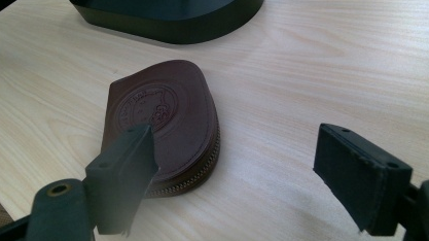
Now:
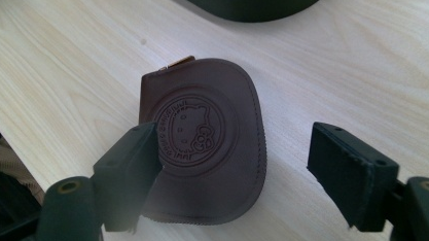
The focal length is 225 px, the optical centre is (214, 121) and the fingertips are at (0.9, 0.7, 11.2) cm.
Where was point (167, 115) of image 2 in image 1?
[129, 104]
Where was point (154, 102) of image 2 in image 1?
[118, 98]
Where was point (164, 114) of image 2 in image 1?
[126, 104]
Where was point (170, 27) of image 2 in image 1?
[137, 57]
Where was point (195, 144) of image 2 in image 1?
[153, 119]
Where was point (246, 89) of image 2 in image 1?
[194, 73]
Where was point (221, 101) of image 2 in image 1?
[175, 85]
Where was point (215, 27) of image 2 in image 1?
[173, 51]
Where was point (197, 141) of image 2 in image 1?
[154, 116]
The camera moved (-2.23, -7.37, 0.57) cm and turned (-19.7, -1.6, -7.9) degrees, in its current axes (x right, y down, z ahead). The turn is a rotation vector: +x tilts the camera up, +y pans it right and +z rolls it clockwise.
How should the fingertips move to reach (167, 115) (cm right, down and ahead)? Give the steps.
In image 1: (129, 104)
Lens distortion: small
Corrected for the turn = (129, 104) rotated by (19.7, 1.6, 7.9) degrees = (137, 9)
Shift in y = 9 - 115 = -106 px
Pixels from centre = 9 - 121 = -112 px
Depth = (focal length * move down - pixels from centre * move ahead) / shift = (225 * (-7.37) - (-112) * 0.57) / (-106) = (-1658.25 - (-63.84)) / (-106) = -1594.41 / (-106) = 15.0 cm
Right of the camera = (x - centre x) * depth / focal length = (167 - 214) * 15.0 / 225 = -3.1 cm
Down from the camera = (y - centre y) * depth / focal length = (115 - 121) * 15.0 / 225 = -0.4 cm
Offset = (right, down, depth) - fingertips = (-3.1, -0.4, 15.0) - (0.9, 0.7, 11.2) = (-4.0, -1.1, 3.8) cm
If I closed now, would that point be between the fingertips? no
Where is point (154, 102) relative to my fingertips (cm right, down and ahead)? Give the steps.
In image 1: (118, 98)
Lens distortion: small
Corrected for the turn = (118, 98) rotated by (19.7, 1.6, 7.9) degrees = (125, 0)
Shift in y = 0 - 102 = -102 px
Pixels from centre = 0 - 121 = -121 px
Depth = (focal length * move down - pixels from centre * move ahead) / shift = (225 * (-7.37) - (-121) * 0.57) / (-102) = (-1658.25 - (-68.97)) / (-102) = -1589.28 / (-102) = 15.6 cm
Right of the camera = (x - centre x) * depth / focal length = (154 - 214) * 15.6 / 225 = -4.2 cm
Down from the camera = (y - centre y) * depth / focal length = (102 - 121) * 15.6 / 225 = -1.3 cm
Offset = (right, down, depth) - fingertips = (-4.2, -1.3, 15.6) - (0.9, 0.7, 11.2) = (-5.1, -2.0, 4.4) cm
If I closed now, would that point be between the fingertips? no
